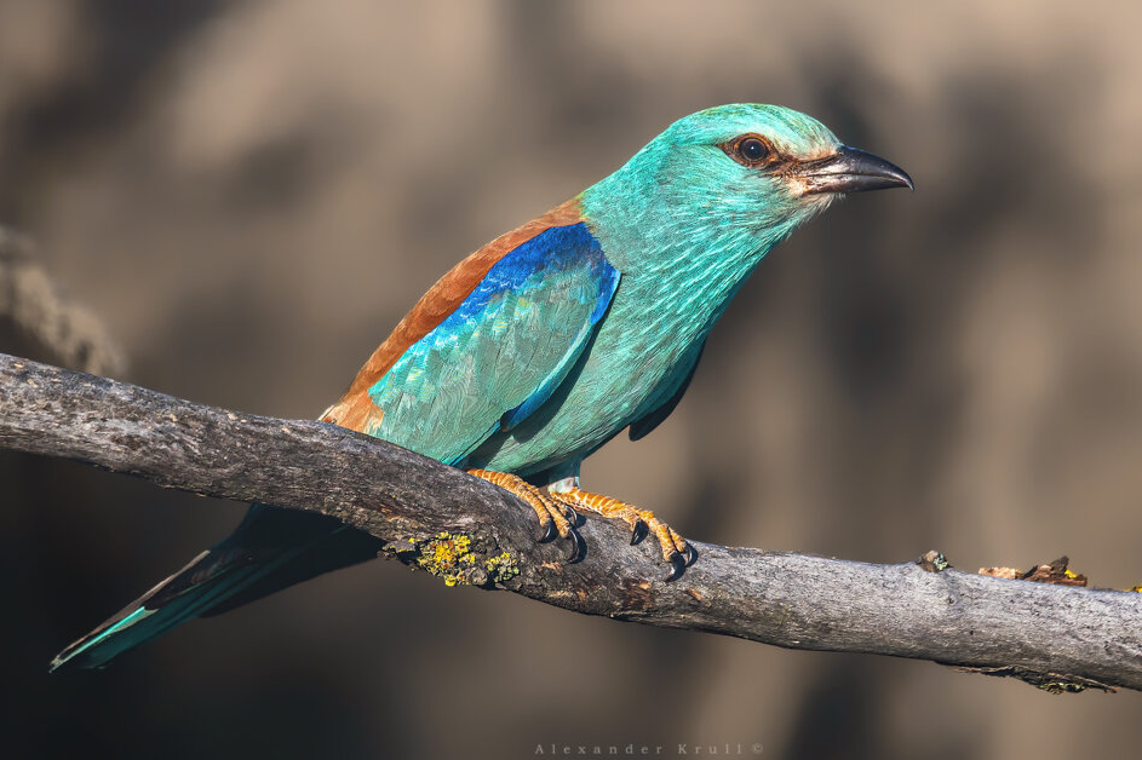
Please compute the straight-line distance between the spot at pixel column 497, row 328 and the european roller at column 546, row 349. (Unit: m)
~0.016 metres
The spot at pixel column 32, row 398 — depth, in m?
~0.310 metres
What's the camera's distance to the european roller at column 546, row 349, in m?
~0.437 metres
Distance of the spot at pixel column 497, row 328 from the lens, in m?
~0.441 metres
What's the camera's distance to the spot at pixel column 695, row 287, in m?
~0.456 metres
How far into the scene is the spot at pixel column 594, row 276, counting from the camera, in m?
~0.447 metres
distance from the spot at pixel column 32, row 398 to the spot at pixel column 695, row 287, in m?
~0.201 metres
